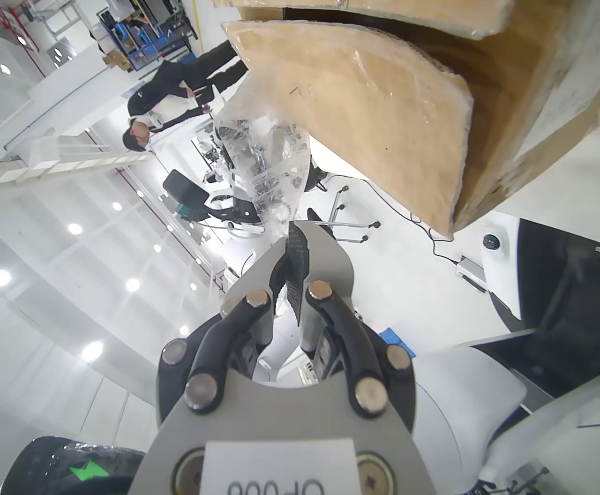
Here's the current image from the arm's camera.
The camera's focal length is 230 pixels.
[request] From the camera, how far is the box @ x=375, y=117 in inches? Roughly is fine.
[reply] Somewhere near 5 inches.
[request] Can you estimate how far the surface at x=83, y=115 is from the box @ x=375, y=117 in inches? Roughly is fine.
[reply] I'd say 272 inches.
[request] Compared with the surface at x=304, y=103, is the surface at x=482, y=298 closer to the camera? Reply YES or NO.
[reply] NO
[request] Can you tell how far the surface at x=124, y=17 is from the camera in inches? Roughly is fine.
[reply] 146 inches.
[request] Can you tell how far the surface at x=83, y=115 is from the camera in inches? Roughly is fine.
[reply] Depth: 180 inches.
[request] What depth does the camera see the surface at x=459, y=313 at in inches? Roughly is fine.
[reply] It's about 61 inches away.
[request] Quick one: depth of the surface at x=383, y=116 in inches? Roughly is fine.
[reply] The camera is 5 inches from the surface at x=383, y=116.
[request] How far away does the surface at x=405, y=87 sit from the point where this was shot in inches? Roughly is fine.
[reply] Approximately 4 inches.
